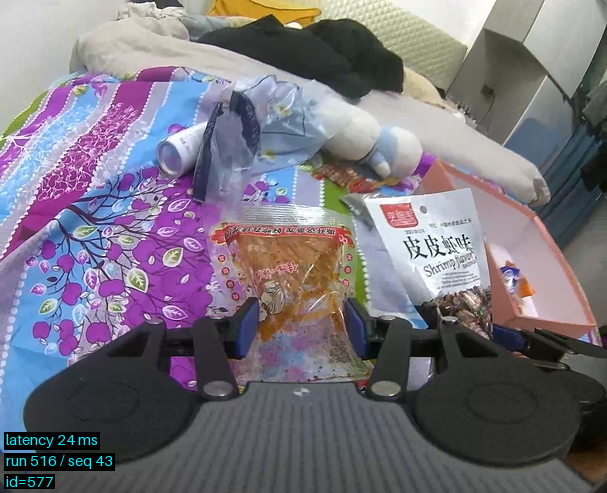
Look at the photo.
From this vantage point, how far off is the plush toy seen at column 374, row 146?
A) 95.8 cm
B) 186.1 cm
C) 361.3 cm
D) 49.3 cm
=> D) 49.3 cm
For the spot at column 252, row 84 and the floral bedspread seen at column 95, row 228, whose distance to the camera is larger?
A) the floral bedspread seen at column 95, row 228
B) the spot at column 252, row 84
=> B) the spot at column 252, row 84
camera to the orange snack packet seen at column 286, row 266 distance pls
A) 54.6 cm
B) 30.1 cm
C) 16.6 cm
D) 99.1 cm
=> C) 16.6 cm
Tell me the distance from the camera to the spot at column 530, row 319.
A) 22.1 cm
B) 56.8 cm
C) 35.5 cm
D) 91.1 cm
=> A) 22.1 cm
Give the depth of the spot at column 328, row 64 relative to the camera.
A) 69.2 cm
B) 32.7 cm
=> A) 69.2 cm
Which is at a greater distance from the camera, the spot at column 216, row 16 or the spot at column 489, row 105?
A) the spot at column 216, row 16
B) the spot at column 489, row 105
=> B) the spot at column 489, row 105
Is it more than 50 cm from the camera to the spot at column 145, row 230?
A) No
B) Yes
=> A) No
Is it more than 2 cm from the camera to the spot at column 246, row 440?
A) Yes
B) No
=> A) Yes
